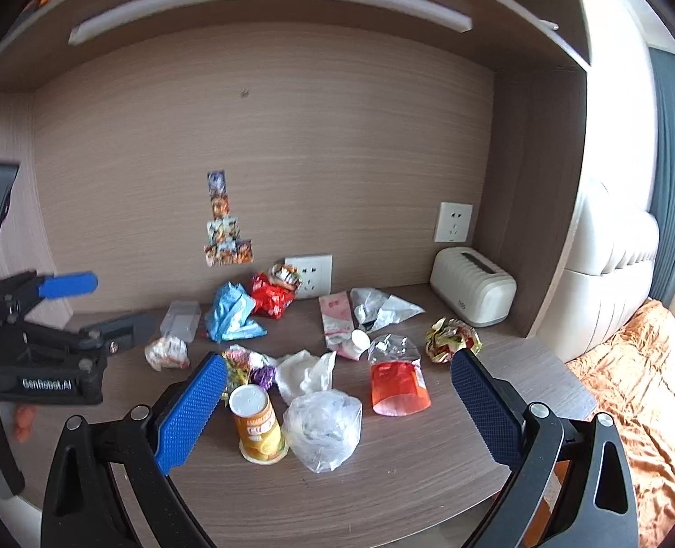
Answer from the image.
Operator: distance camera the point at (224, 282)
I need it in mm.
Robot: ~471 mm.
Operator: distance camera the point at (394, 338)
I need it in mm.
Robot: ~357 mm.
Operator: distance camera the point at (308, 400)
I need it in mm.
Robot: ~268 mm.
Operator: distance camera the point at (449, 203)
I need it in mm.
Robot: ~504 mm.
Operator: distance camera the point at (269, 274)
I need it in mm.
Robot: ~439 mm.
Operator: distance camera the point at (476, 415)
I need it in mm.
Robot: ~81 mm.
